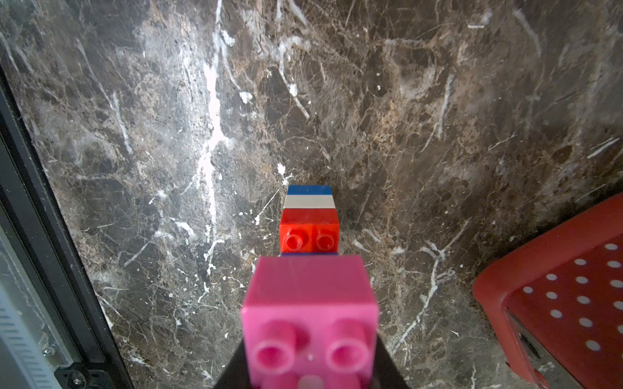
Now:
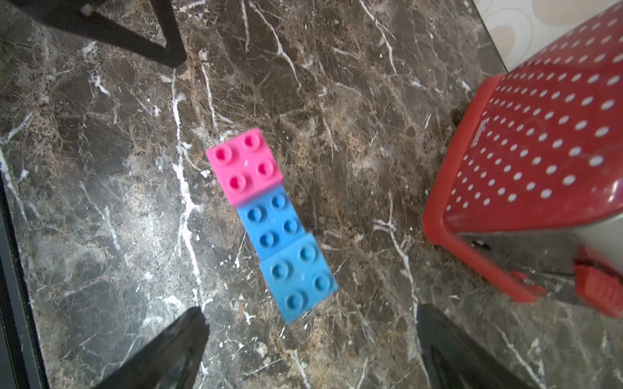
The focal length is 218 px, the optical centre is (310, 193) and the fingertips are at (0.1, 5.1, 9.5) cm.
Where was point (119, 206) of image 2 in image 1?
[130, 99]
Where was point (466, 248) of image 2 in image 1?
[506, 325]
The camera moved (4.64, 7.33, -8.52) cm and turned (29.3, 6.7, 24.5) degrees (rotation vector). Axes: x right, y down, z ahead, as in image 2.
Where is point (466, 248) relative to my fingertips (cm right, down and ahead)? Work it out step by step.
Same point in image 1: (506, 325)
Lens distortion: small
Without the rotation = (506, 325) rotated by (-29.3, -6.7, -24.5) degrees = (606, 371)
Disparity in x = 606 - 466 = 140 px
Pixels from centre = 606 - 310 = 296 px
Depth = (focal length × move right - pixels from centre × move ahead) / disparity = (218 × 4.64 - 296 × (-8.52)) / 140 = (1011.52 - (-2521.92)) / 140 = 3533.44 / 140 = 25.2 cm
Right of the camera ≈ 18.0 cm
Down from the camera ≈ 6.0 cm
From the fingertips = (right, down, depth) - fingertips = (18.0, 6.0, 25.2) - (0.1, 5.1, 9.5) = (17.9, 0.9, 15.7) cm
Between the fingers? no
